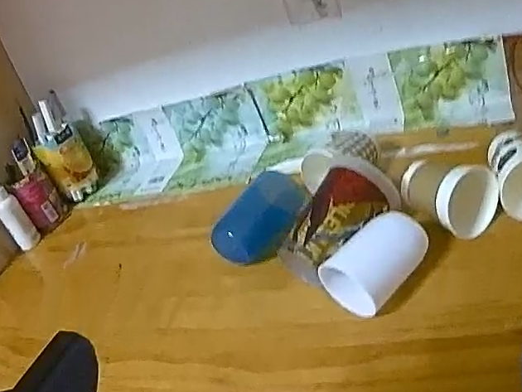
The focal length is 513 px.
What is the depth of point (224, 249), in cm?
55.3
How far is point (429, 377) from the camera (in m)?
0.38
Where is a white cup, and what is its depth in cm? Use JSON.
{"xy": [373, 263], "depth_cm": 44.0}
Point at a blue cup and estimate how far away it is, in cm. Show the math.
Position in the image: (259, 219)
Edges: (226, 260), (294, 180)
Size in pixels = √((294 - 226)² + (260 - 180)²) = 105 px
Real size ≈ 11.7 cm
Distance = focal length · real size / size in pixels = 513 · 11.7 / 105 = 57.2 cm
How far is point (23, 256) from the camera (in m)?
0.74
